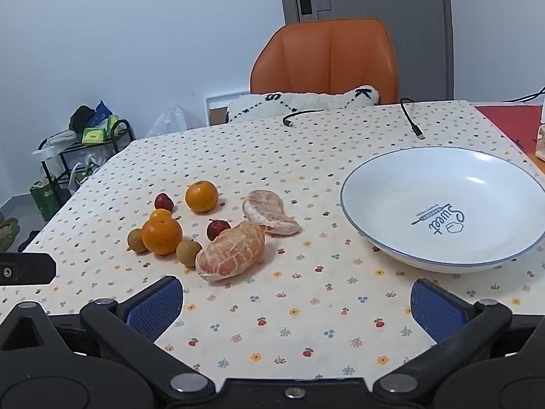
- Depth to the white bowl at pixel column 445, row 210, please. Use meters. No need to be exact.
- Roughly 0.35 m from the viewpoint.
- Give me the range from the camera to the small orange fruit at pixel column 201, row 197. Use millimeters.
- That's 410 mm.
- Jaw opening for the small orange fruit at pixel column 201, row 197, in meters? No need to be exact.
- Just about 0.04 m.
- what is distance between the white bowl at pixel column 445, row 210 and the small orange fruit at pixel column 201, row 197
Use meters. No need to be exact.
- About 0.27 m, straight-line.
